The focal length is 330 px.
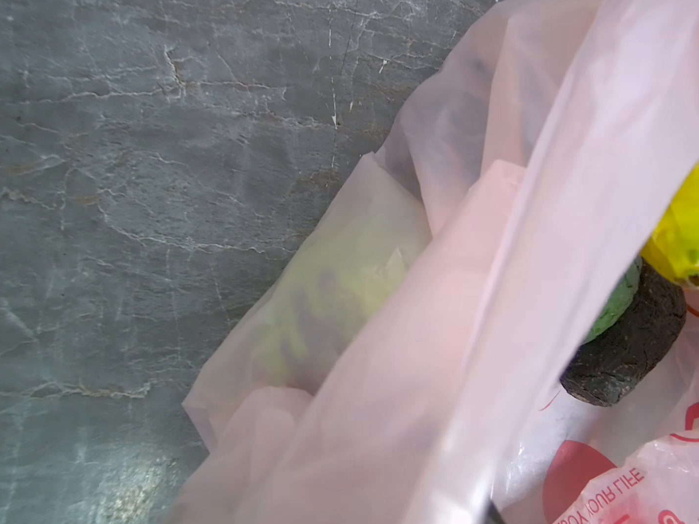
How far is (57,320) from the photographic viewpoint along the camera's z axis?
133 millimetres

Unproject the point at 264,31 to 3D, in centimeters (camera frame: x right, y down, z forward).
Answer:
(-4.0, -10.4, 16.4)

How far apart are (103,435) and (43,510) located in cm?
2.6

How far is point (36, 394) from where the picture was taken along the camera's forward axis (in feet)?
0.424

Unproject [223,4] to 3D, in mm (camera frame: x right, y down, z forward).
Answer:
(-57, -112, 160)

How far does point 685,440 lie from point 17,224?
307 mm

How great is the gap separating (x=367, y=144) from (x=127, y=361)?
13.8cm

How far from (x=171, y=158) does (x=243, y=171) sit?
0.093 ft

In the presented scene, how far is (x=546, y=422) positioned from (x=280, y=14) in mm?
258

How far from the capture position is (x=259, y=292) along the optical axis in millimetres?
153

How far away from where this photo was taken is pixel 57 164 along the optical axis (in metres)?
0.137

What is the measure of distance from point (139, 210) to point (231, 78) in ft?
0.224

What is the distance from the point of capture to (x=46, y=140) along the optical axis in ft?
0.450

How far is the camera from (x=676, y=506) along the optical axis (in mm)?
136

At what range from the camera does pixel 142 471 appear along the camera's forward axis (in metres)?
0.135

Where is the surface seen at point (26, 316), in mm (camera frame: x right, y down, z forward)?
(-113, 18, 131)

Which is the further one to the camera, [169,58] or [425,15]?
[425,15]

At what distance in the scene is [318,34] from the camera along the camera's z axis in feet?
0.565

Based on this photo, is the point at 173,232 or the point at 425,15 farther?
the point at 425,15

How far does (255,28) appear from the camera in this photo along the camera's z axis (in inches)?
6.43

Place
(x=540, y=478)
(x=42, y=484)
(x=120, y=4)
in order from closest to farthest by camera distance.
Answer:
1. (x=42, y=484)
2. (x=120, y=4)
3. (x=540, y=478)

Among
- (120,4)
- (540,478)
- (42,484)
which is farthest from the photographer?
(540,478)

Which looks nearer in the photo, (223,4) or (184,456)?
(184,456)
